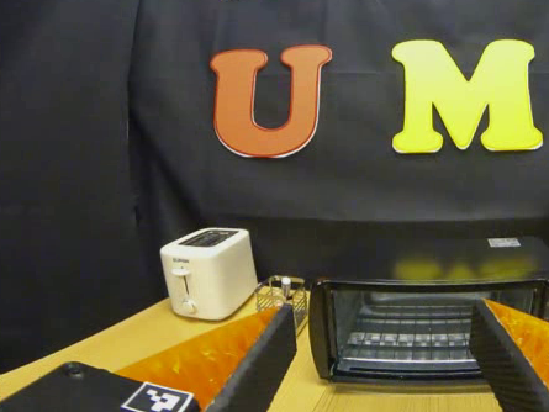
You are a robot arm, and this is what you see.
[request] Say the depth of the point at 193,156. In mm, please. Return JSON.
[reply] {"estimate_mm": 968}
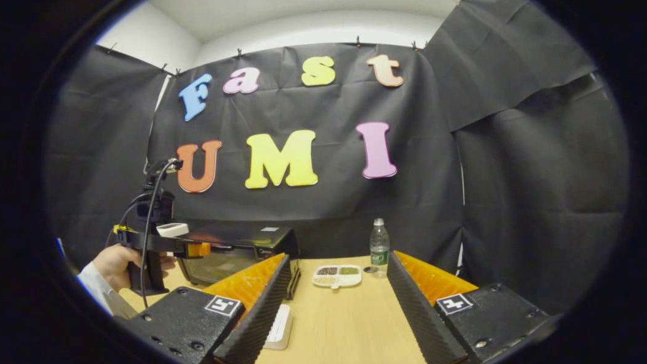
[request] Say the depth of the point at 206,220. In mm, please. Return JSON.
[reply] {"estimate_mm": 849}
